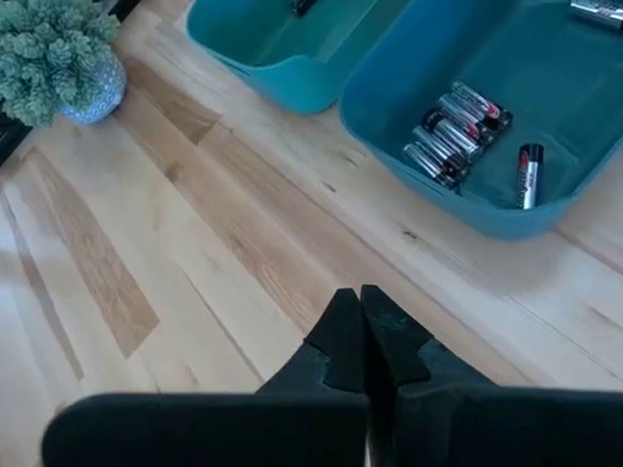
the camera and the spot at (349, 68) more than 20 cm apart? (Y/N)
Y

the camera and the spot at (112, 88) more than 29 cm apart? (Y/N)
Y

the camera and the spot at (513, 330) more than 10 cm apart? (Y/N)
Y

